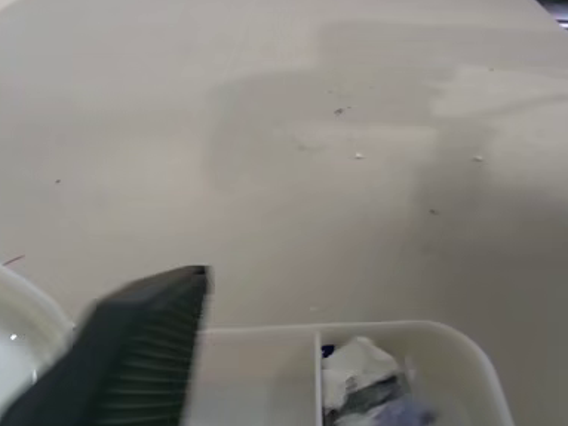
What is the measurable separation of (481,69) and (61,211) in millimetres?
229

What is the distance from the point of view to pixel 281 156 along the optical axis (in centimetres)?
24.2

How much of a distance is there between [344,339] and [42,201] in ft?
0.441

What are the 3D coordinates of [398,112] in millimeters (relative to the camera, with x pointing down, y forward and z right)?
(-48, 274, 54)

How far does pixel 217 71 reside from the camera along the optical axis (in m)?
0.324

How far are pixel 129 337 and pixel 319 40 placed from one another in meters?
0.318

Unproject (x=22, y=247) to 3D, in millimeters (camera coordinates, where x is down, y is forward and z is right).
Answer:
(11, 192, -81)

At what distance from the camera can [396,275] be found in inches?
6.88

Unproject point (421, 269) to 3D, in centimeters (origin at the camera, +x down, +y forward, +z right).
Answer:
(1.7, 17.6, 4.2)

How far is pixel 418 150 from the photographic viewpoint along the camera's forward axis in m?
0.241

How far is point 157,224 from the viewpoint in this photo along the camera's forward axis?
0.671ft

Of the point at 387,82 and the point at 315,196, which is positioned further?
the point at 387,82

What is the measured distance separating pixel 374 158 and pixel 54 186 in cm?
12.3

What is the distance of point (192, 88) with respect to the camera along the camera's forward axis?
30.5cm

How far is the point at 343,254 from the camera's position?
18.6cm

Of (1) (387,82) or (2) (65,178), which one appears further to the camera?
(1) (387,82)

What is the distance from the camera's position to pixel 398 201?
8.27 inches

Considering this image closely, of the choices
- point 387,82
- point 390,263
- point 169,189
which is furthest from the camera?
point 387,82

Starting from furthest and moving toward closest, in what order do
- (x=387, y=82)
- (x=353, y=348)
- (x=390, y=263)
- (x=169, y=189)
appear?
(x=387, y=82) > (x=169, y=189) > (x=390, y=263) > (x=353, y=348)

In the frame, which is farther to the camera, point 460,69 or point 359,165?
point 460,69

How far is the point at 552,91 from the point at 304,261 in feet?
0.617

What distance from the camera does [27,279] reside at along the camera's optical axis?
17.2 centimetres

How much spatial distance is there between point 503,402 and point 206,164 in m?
0.152
